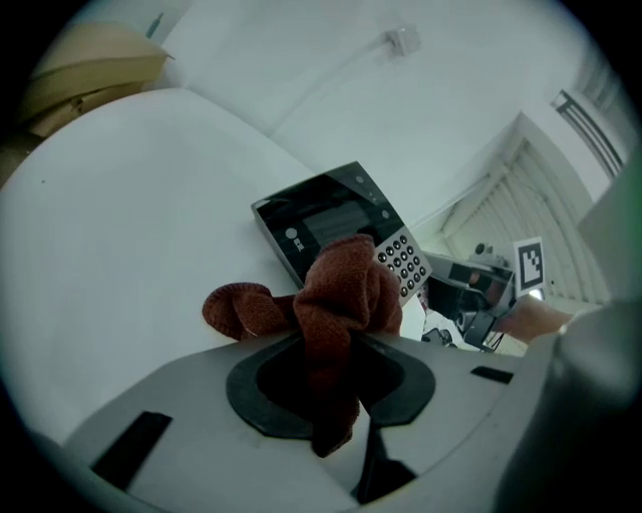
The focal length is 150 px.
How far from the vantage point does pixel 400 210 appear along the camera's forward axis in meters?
1.25

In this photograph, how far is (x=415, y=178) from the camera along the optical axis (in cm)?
84.7

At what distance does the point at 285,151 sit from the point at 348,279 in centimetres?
44.5

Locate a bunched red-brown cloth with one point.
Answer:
(341, 301)

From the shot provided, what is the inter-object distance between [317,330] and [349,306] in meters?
0.03

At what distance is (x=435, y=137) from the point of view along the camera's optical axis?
548mm

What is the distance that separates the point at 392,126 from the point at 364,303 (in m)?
0.68

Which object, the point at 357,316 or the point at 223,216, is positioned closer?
the point at 357,316

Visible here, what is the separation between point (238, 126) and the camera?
24.1 cm

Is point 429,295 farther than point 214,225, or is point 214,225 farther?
point 429,295

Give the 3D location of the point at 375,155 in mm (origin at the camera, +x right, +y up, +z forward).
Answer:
(226, 427, 567)

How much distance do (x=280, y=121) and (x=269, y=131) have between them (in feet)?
0.14

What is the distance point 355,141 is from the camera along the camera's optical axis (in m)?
0.47

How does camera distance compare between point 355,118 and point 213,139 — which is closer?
point 213,139

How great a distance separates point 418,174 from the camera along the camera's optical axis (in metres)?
0.81

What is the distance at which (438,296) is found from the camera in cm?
18.6

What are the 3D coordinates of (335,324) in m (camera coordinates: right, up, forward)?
(0.008, -0.046, 0.093)

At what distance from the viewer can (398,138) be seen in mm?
512
